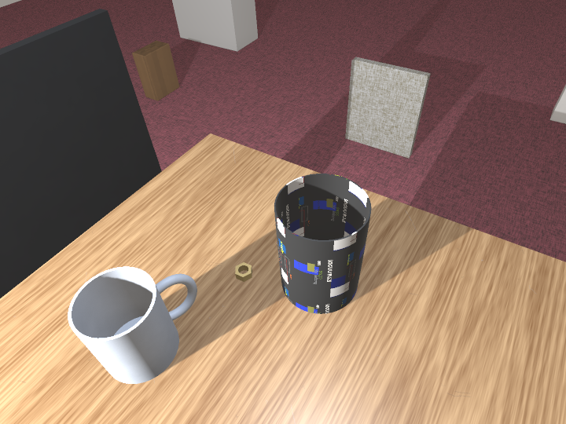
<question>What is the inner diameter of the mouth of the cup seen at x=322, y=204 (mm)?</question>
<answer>91</answer>
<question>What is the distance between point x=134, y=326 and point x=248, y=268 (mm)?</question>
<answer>167</answer>
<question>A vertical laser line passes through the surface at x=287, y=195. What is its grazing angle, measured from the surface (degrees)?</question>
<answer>0</answer>
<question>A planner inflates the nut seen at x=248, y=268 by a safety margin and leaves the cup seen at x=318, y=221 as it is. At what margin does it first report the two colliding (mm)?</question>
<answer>36</answer>
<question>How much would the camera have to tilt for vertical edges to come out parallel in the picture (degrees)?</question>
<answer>46</answer>
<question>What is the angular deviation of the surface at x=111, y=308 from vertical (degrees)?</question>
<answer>0</answer>
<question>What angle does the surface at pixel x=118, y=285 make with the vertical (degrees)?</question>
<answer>0</answer>
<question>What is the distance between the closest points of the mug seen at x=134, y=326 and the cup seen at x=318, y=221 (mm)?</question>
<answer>92</answer>
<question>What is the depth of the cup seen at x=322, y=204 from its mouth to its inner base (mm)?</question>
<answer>123</answer>
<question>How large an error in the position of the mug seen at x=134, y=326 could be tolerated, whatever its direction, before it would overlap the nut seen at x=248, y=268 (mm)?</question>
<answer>60</answer>
